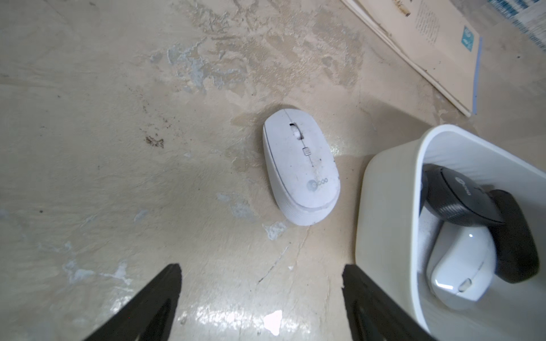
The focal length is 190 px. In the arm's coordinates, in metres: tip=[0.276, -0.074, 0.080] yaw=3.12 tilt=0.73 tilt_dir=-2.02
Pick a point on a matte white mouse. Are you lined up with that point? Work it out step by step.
Matte white mouse: at (299, 168)
Spot straight below the gripper: (237, 246)
Offset right in the picture: about 0.042 m
Offset up in the picture: about 0.058 m
Picture right, in the arm's axes = (cos(yaw), sin(yaw)) = (cos(3.12), sin(3.12)) = (-1.000, 0.022)
Picture up, in the arm's axes = (-sin(yaw), cos(yaw)) = (-0.022, -1.000)
Move = offset right * picture right + offset up * picture up = 0.042 * (-1.000, 0.022) + 0.058 * (-0.022, -1.000) = (-0.043, -0.057) m
New position = tip + move = (0.276, -0.074) + (-0.043, -0.057) = (0.233, -0.131) m
Length of the move = sqrt((-0.043)^2 + (-0.057)^2) = 0.071 m
Lined up (within 0.02 m)? 0.071 >= 0.02, so no
